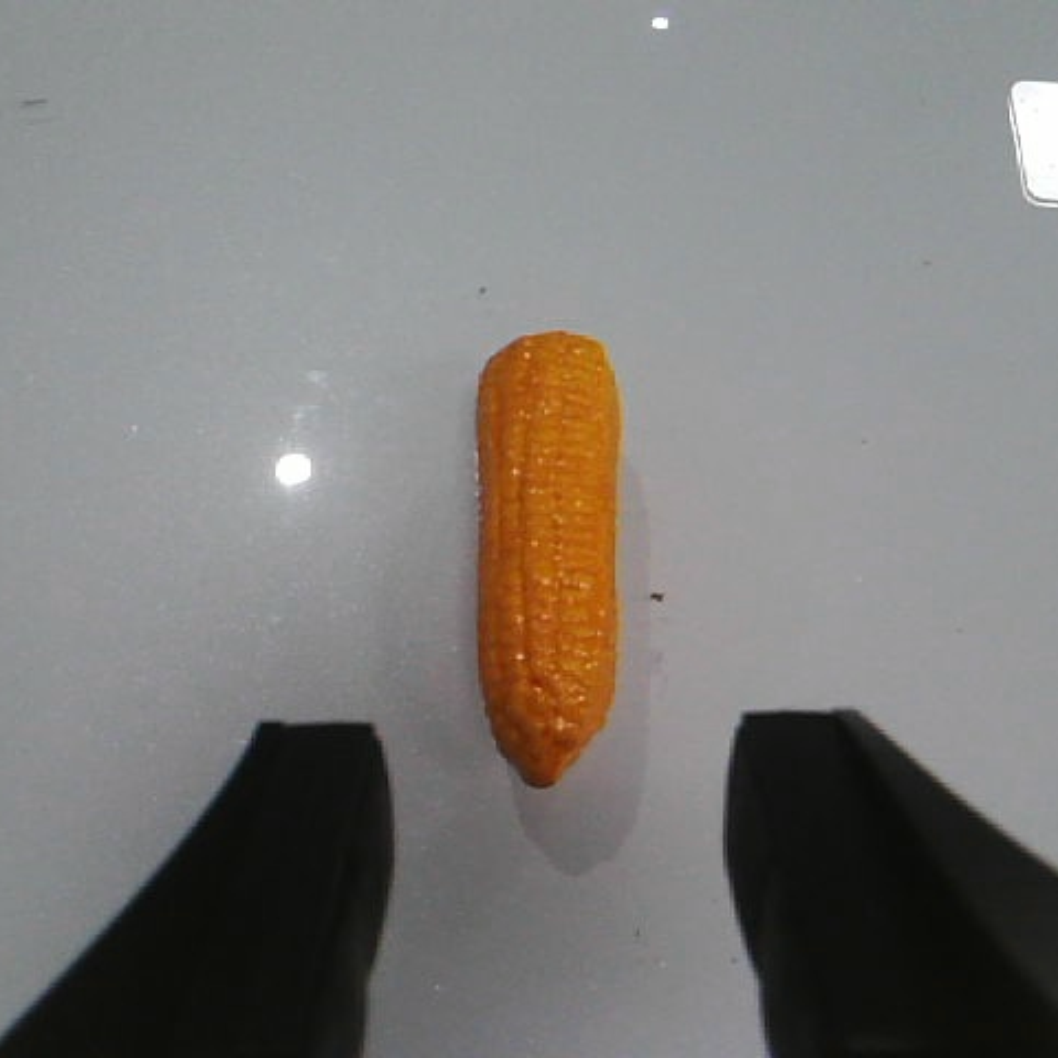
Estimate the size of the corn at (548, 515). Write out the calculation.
Physical size ≈ 13.2 cm
Edges: (548, 333), (548, 783)
Size in pixels = 783 − 333 = 450 px
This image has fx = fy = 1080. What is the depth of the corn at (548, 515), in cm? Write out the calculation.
Distance = focal length × physical size ÷ size in pixels = 1080 × 13.2 ÷ 450 = 31.7 cm
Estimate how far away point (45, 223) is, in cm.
40.0
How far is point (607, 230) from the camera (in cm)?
40.6
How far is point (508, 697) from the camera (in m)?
0.276
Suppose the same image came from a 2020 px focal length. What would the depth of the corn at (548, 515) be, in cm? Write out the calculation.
Distance = focal length × physical size ÷ size in pixels = 2020 × 13.2 ÷ 450 = 59.3 cm
